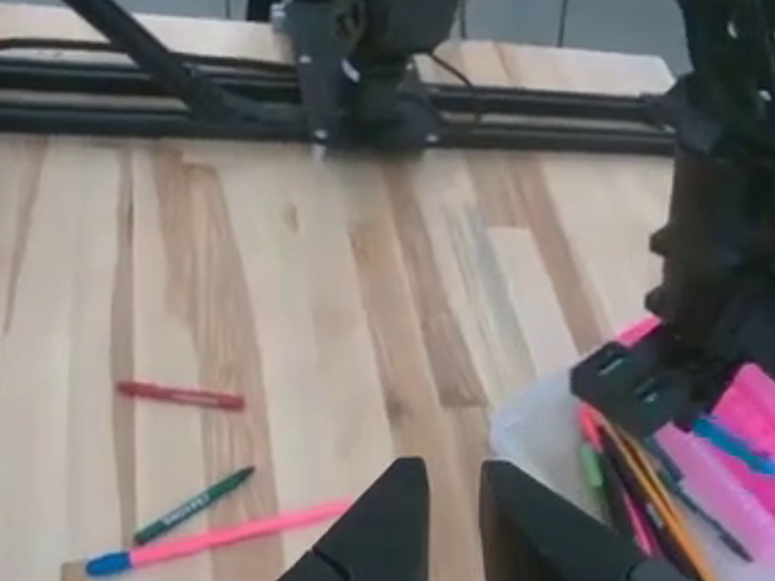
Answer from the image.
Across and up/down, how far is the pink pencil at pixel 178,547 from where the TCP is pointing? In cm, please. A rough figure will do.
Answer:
Left by 14 cm, down by 21 cm
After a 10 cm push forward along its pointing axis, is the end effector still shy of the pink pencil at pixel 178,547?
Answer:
Yes
